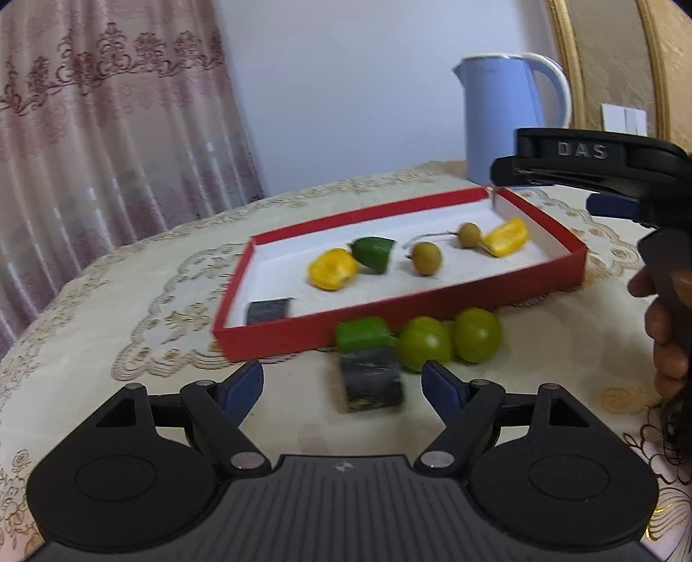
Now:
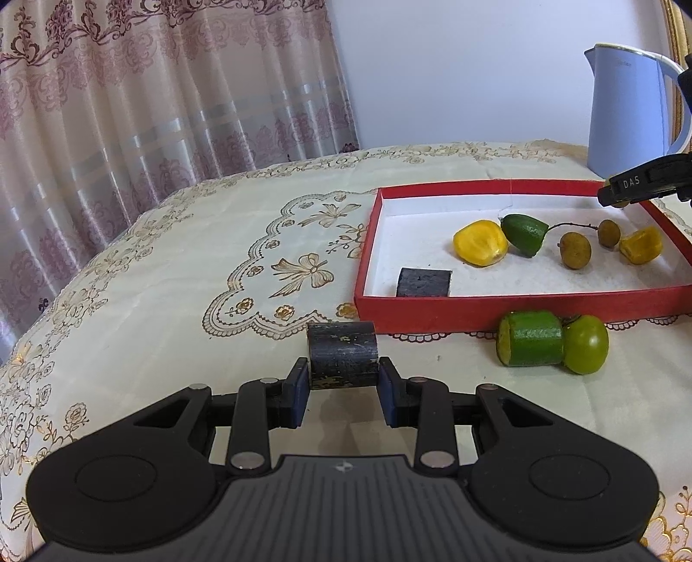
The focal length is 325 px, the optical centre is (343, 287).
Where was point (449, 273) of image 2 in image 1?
[287, 299]
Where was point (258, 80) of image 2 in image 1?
[164, 142]
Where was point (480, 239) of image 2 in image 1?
[329, 266]
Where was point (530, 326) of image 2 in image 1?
[355, 332]
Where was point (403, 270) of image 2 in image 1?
[252, 304]
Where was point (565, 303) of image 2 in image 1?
[396, 307]
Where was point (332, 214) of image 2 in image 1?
[218, 266]
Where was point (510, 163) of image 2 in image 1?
[388, 190]
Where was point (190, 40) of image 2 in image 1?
[101, 108]
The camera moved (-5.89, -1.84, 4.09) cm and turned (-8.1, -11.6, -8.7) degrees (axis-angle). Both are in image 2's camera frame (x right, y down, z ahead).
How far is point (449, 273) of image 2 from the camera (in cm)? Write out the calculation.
Same point in image 1: (287, 299)
Lens distortion: small
Without the rotation = (287, 299) rotated by (8.1, 11.6, 8.7) degrees = (355, 250)
Shift in x = 355 - 449 = -94 px
Pixels from centre = 355 - 343 = 12 px
Depth = (focal length * move right - pixels from centre * move ahead) / shift = (325 * (-5.89) - 12 * 4.09) / (-94) = (-1914.25 - 49.08) / (-94) = -1963.33 / (-94) = 20.9 cm
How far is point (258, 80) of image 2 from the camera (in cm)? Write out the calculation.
Same point in image 1: (164, 142)
Lens distortion: too large to triangulate
Depth: about 89.6 cm
